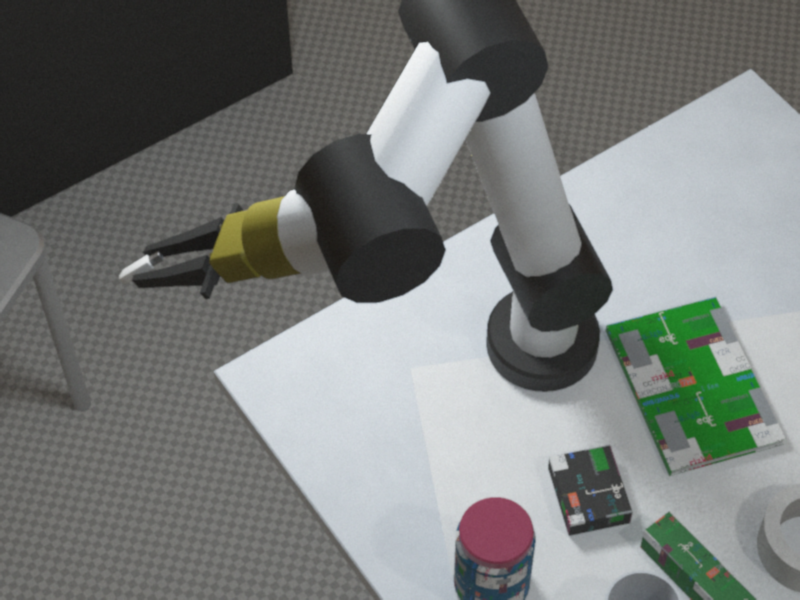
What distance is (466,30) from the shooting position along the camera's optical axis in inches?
58.19

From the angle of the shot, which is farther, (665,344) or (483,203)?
(483,203)

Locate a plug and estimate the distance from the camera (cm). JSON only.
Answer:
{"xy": [140, 267], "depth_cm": 161.6}

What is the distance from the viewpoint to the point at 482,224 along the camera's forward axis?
6.963 ft

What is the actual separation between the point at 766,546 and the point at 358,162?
0.681m

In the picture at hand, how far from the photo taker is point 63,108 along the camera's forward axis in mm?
2964

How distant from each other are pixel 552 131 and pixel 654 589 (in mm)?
1537

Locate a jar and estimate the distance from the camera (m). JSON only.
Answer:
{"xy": [494, 551], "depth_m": 1.733}

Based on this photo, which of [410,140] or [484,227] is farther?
[484,227]

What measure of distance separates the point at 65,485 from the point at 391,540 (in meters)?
1.049

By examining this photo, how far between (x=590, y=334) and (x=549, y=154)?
365mm

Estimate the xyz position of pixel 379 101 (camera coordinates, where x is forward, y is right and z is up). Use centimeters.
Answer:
(323.8, -3.9, 37.3)

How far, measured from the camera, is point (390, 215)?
143.1cm

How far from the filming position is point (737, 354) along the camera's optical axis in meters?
1.998

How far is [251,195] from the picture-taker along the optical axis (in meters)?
3.115

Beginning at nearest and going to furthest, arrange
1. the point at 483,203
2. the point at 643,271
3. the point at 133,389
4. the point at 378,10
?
the point at 643,271 → the point at 133,389 → the point at 483,203 → the point at 378,10

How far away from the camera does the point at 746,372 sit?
198.5cm

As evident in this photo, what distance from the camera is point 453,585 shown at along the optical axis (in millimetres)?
1852

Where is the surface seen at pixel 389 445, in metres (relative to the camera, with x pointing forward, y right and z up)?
(1.949, -0.012, -0.165)
